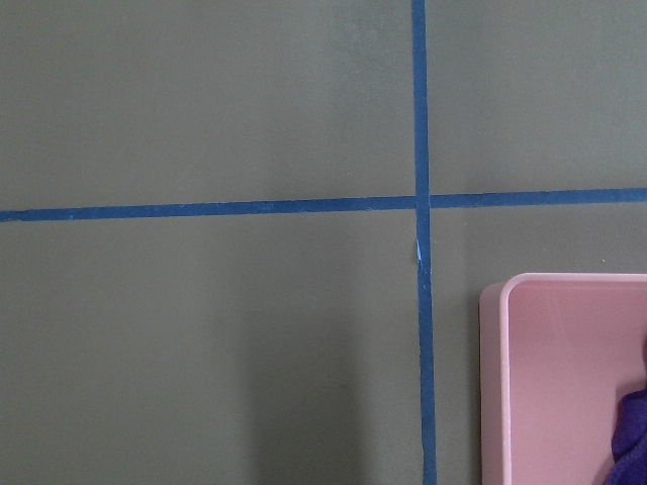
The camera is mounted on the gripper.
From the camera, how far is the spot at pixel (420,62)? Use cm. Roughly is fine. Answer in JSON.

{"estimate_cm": 36}

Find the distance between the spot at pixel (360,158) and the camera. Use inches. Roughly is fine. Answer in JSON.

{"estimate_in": 14}

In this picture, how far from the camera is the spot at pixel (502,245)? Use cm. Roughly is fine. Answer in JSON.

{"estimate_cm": 35}

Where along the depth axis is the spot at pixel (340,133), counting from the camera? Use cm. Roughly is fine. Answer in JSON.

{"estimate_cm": 37}

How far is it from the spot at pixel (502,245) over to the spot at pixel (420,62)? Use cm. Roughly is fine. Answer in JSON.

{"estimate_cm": 15}

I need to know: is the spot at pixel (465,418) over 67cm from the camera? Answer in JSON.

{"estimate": false}

